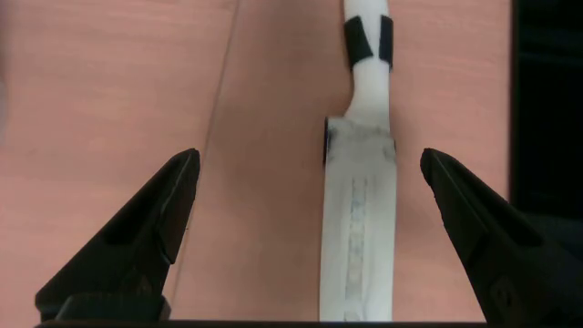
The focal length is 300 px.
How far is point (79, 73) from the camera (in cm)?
22.9
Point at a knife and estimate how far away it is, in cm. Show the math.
Position in the image: (360, 200)
Edges: (325, 159), (396, 162)
Size in pixels = sqrt((396 - 325)^2 + (162 - 159)^2) = 71 px
True size: about 4.9 cm
Depth = focal length * true size / size in pixels = 300 * 4.9 / 71 = 20.7 cm
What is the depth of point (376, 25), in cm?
22.0
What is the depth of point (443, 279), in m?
0.192
